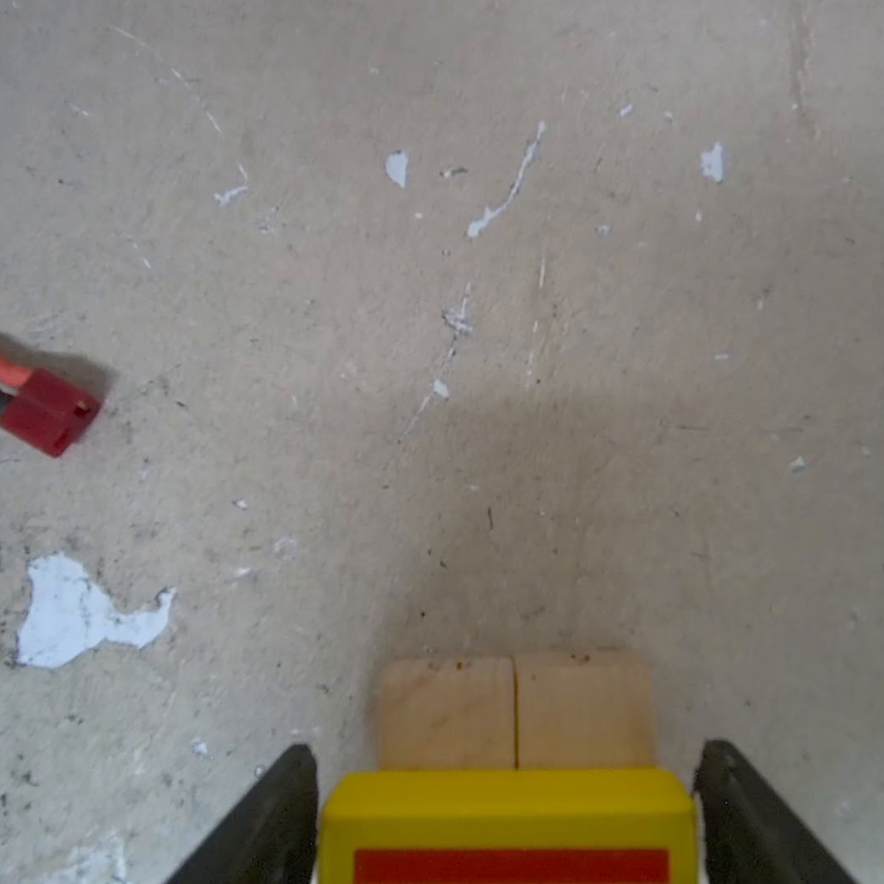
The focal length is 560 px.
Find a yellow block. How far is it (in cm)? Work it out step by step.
Position in the image: (621, 817)
Edges: (319, 864), (696, 864)
Apparent span = 696 - 319 = 377 px
Physical span ~ 5.7 cm
Depth = focal length * physical span / apparent span = 560 * 5.7 / 377 = 8.5 cm
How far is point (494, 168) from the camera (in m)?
0.127
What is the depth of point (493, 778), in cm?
9.5
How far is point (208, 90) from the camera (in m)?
0.127
